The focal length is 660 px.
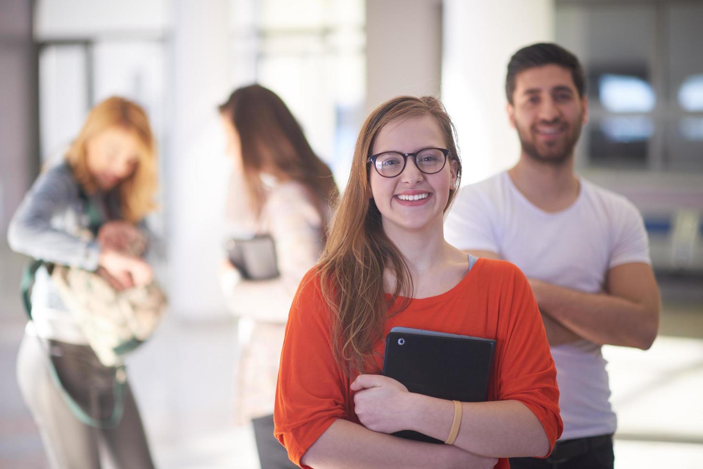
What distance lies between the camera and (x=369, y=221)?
146 centimetres

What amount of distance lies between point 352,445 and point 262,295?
100 centimetres

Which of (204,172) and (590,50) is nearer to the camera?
(204,172)

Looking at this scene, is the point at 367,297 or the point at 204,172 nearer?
the point at 367,297

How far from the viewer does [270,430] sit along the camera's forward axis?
6.51 feet

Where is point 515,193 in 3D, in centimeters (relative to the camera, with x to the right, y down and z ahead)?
(47, -12, 186)

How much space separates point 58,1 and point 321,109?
14.4 feet

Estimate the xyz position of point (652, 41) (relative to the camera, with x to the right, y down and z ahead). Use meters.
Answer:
(5.21, -3.33, 11.32)

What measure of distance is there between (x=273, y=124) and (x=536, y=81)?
0.90 meters

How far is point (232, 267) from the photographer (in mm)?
2357

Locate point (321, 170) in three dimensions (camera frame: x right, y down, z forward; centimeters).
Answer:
(-11, -23, 233)

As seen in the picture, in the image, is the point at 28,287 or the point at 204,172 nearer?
the point at 28,287

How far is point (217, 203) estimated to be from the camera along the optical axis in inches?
304

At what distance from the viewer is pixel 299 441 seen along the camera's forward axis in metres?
1.25

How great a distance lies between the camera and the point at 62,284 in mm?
2533

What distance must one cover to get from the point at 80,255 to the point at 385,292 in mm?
1649

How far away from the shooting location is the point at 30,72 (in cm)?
1018

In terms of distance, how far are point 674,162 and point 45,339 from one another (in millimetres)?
11420

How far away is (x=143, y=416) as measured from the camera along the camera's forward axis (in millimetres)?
4660

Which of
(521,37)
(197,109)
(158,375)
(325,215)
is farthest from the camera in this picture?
(197,109)

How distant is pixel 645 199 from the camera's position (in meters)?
10.6

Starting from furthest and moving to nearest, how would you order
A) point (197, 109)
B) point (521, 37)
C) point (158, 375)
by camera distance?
1. point (197, 109)
2. point (158, 375)
3. point (521, 37)

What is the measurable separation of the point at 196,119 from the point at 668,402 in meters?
5.55
